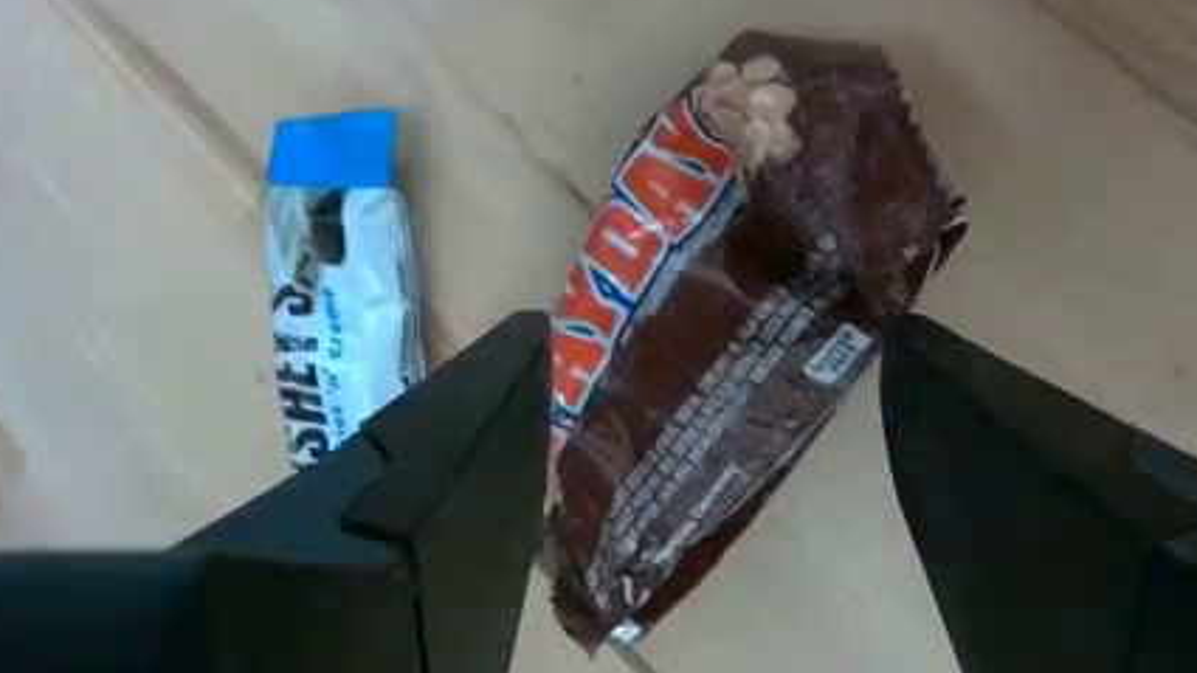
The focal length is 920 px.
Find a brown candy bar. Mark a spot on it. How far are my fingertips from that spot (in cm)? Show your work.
Where the fingertips would meet: pixel (740, 363), depth ≈ 10.9 cm
Brown candy bar: pixel (742, 342), depth ≈ 12.0 cm
Forward = object depth - fingertip depth = 12.0 - 10.9 = 1.1 cm
Right of the fingertips ≈ 0.1 cm
Down from the fingertips ≈ -0.1 cm
Straight-line distance = √(forward² + right² + down²) = √(1.1² + 0.1² + (-0.1)²) = 1.1 cm
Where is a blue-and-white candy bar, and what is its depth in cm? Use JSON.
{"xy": [333, 282], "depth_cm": 15.5}
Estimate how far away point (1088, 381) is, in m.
0.121
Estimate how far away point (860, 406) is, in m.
0.133
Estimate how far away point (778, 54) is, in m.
0.120
